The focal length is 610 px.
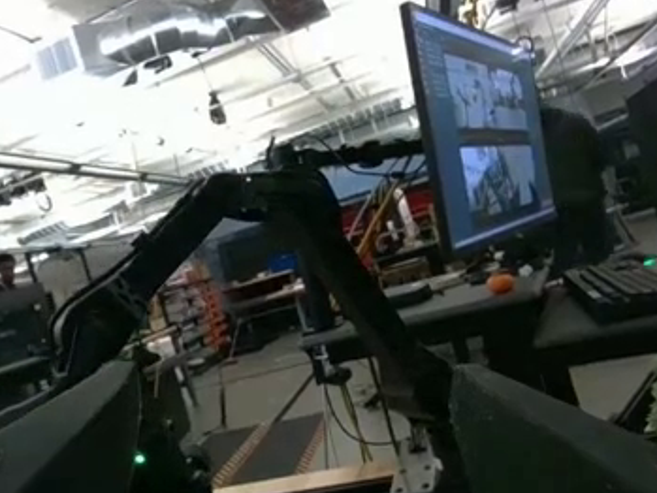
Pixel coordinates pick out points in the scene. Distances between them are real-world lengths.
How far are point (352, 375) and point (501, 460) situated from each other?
120.0 cm

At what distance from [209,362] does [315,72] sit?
2383 millimetres

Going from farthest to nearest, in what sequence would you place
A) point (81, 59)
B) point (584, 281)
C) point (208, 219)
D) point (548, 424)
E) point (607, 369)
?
point (81, 59), point (584, 281), point (607, 369), point (208, 219), point (548, 424)

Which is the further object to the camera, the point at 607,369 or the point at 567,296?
the point at 567,296

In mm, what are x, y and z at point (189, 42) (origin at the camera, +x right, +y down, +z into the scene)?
(-884, -1282, 3821)

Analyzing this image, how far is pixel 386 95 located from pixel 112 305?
4.54 m

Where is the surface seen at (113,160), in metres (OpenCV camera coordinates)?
(-1.771, -0.708, 4.876)

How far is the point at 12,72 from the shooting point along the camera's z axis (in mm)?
3925

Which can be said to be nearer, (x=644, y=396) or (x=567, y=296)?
(x=644, y=396)

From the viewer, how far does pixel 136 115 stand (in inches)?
188.93

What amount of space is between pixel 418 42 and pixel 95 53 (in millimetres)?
3296

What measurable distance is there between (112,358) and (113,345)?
0.01 metres

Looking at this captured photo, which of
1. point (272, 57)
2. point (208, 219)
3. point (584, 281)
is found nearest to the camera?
point (208, 219)

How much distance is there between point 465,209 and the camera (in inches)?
41.17

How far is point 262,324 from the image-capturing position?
4.84 metres

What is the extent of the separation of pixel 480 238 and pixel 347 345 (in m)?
0.31

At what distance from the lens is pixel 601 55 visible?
4.80 metres

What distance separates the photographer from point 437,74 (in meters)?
1.03

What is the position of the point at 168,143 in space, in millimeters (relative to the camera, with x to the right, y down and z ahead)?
(-1315, -838, 4910)

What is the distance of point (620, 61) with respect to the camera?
477.5cm

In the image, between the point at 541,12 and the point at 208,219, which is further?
the point at 541,12

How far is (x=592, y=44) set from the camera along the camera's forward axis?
478.3 centimetres

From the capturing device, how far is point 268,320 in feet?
15.97
